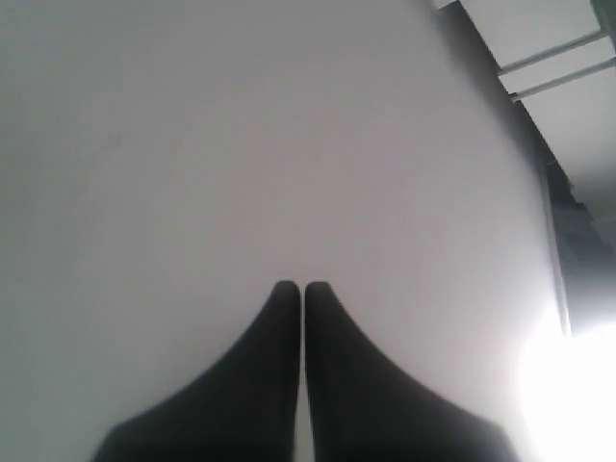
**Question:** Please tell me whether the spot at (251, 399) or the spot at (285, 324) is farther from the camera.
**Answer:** The spot at (285, 324)

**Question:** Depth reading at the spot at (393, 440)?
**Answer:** 5.1 centimetres

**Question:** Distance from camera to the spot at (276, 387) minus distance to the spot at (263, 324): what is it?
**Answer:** -2.2 centimetres

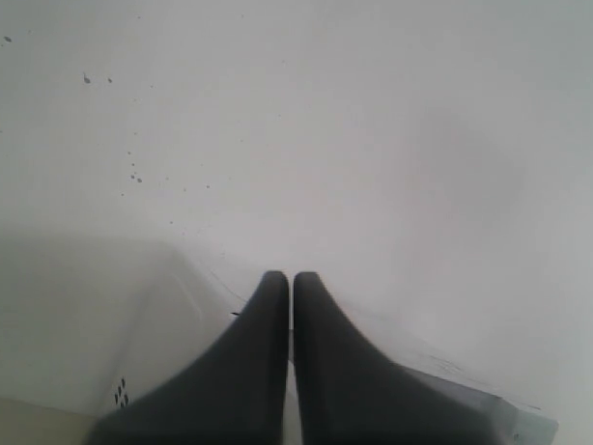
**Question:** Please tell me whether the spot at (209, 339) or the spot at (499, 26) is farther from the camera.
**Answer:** The spot at (499, 26)

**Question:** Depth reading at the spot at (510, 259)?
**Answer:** 81.5 centimetres

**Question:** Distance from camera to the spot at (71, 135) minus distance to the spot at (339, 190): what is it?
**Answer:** -12.6 centimetres

